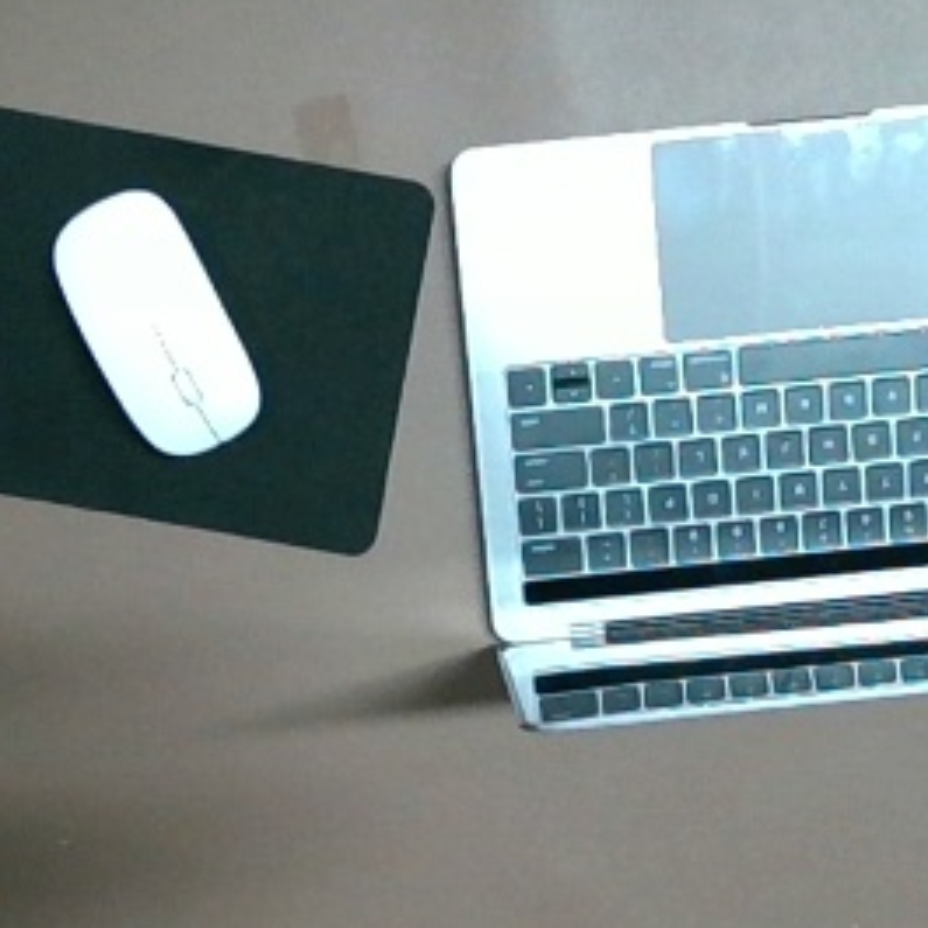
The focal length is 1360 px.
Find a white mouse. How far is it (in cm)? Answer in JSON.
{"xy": [134, 281], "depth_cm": 55.7}
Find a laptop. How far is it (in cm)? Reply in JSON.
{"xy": [817, 383], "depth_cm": 57.8}
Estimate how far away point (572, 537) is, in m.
0.587
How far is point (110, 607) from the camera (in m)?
0.599
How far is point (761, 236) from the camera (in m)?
0.570
